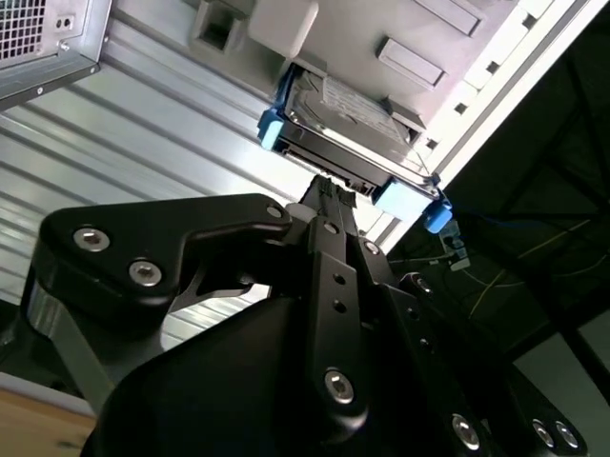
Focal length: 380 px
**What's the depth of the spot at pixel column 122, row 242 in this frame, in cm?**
7.5cm

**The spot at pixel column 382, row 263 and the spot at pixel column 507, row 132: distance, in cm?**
124.1cm

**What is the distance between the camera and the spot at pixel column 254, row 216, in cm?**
10.6cm

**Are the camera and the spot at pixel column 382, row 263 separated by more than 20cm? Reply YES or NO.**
NO

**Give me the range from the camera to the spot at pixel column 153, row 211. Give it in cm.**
8.7cm

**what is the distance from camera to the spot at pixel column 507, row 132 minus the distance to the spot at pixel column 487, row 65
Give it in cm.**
84.3cm

